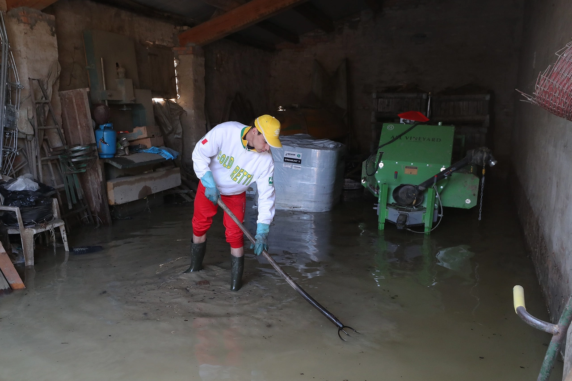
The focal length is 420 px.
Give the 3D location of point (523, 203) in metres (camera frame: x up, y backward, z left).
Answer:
(-0.17, -5.23, -2.95)

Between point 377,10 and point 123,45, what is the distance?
6.17 m

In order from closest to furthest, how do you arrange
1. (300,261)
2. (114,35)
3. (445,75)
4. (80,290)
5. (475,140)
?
(80,290), (300,261), (114,35), (475,140), (445,75)

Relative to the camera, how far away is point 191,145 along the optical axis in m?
7.18

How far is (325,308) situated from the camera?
114 inches

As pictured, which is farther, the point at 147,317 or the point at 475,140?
the point at 475,140

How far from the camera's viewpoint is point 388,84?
9773 millimetres

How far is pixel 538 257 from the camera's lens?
3664 mm

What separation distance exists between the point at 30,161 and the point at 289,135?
11.6ft

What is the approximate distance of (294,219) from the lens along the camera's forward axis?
5.50 meters

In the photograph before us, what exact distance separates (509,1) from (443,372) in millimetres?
8800

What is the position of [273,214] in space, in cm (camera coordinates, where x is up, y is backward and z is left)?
(-18, -320, 10)

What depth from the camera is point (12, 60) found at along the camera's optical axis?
4262 mm

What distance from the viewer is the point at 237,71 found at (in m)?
8.95

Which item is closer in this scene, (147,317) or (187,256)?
(147,317)

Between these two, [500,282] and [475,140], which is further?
[475,140]

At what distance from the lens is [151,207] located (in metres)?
6.01

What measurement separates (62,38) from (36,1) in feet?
2.43

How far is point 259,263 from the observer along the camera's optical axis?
13.2ft

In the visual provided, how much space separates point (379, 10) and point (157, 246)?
7.86m

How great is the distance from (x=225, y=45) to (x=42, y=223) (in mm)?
5506

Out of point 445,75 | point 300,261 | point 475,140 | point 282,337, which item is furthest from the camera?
point 445,75

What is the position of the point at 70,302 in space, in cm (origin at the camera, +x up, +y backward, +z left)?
(-84, -313, 160)
